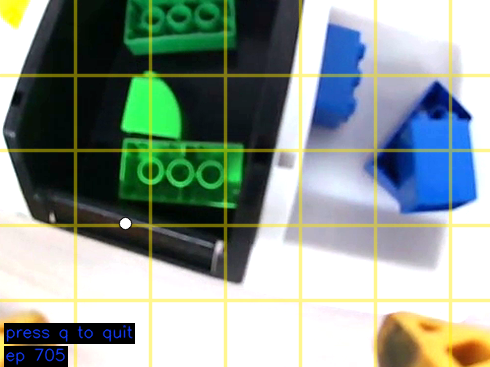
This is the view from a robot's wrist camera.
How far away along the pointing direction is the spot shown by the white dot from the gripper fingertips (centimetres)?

9.2 cm

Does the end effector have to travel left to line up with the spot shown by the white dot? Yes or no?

Yes

